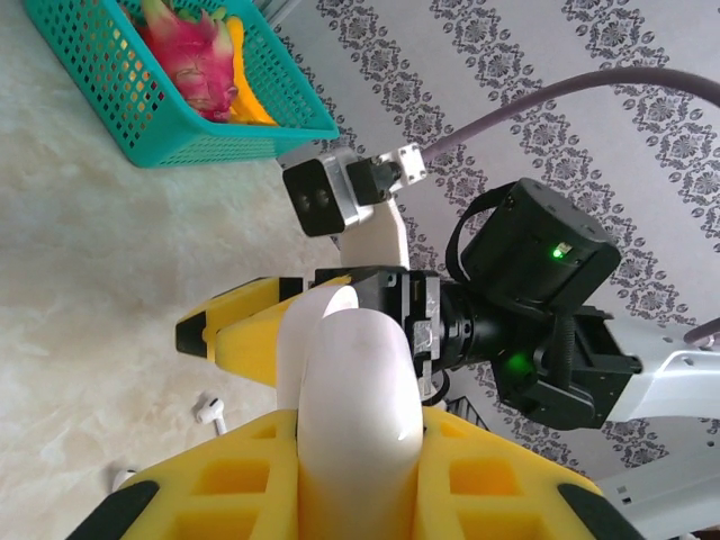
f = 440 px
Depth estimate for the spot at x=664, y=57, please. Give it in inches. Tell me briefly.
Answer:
Looks like 22 in.
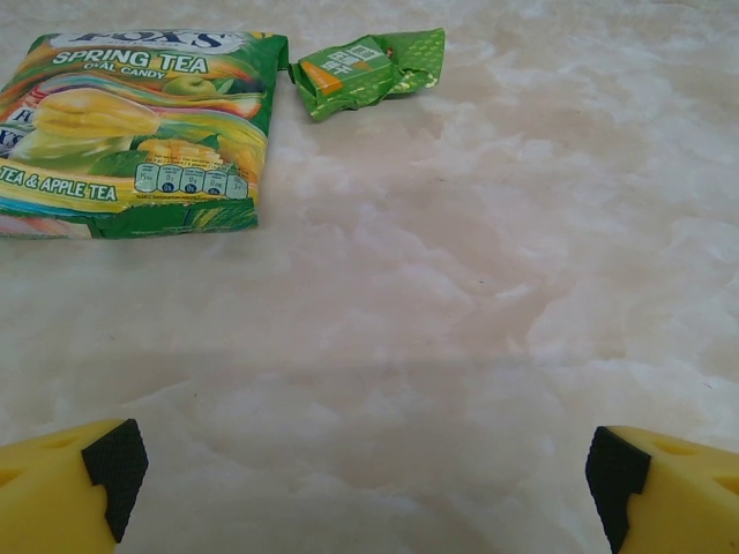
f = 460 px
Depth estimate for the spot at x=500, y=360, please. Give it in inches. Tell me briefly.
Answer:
Looks like 6 in.
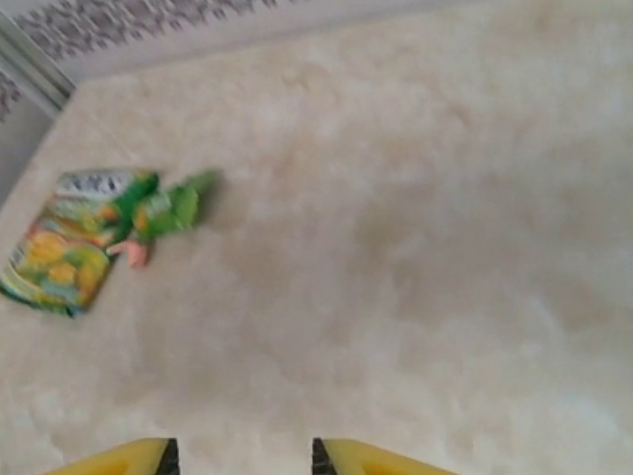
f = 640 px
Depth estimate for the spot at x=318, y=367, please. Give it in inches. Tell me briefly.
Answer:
Looks like 15 in.
